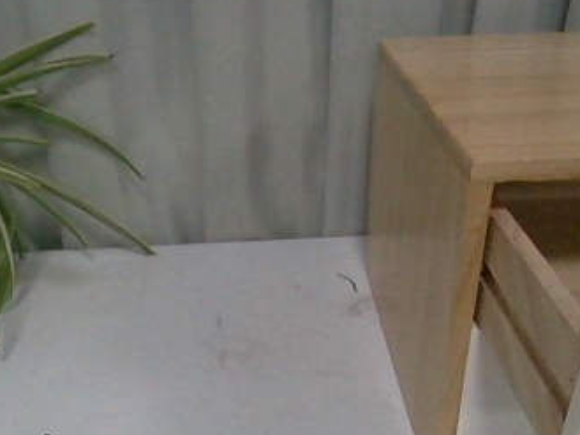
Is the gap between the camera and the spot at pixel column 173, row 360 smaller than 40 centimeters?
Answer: no
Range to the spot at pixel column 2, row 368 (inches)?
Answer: 20.2 inches
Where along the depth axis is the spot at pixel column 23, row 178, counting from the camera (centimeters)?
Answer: 55.2 centimeters
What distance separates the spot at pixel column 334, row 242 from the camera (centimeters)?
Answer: 68.6 centimeters
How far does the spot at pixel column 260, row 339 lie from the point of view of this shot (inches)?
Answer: 21.6 inches
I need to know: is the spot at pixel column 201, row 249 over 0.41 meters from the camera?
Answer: yes
